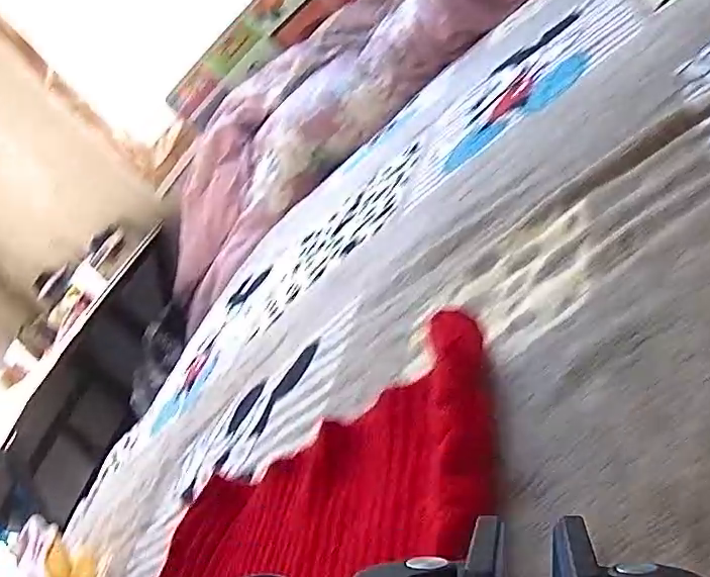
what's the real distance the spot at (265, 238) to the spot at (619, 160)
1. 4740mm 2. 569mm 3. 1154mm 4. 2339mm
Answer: 3
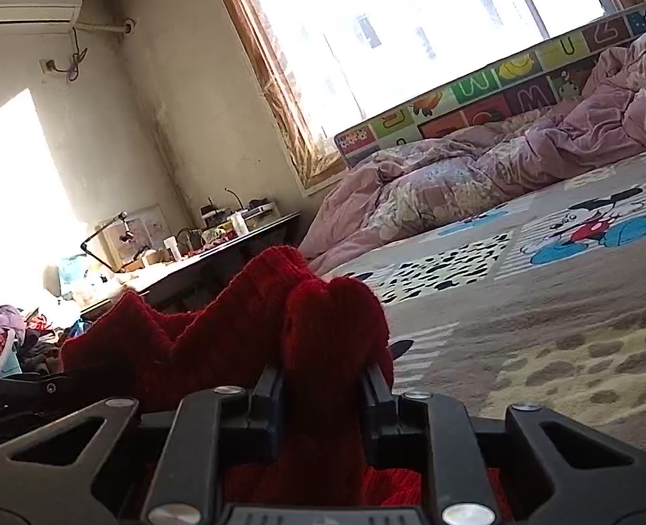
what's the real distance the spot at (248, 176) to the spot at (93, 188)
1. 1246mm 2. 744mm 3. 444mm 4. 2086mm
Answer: 2
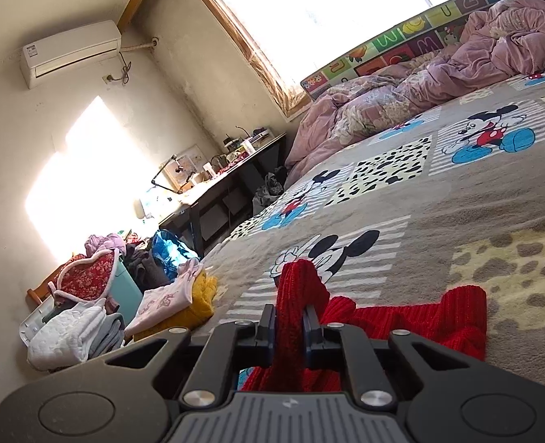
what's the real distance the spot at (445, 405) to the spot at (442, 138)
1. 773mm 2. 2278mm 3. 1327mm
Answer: 1
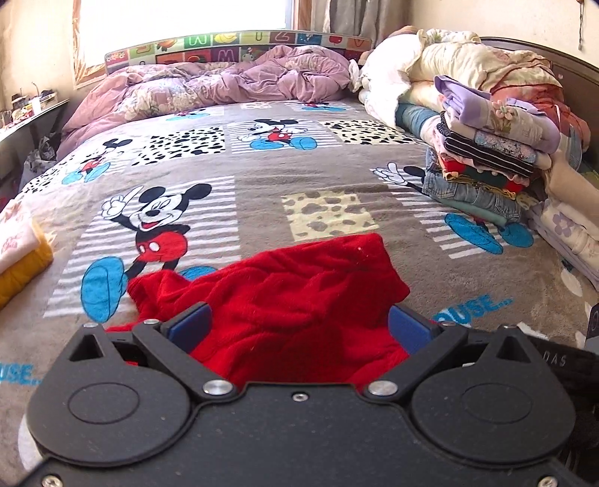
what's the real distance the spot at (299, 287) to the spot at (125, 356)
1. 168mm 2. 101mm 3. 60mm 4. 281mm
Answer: 1
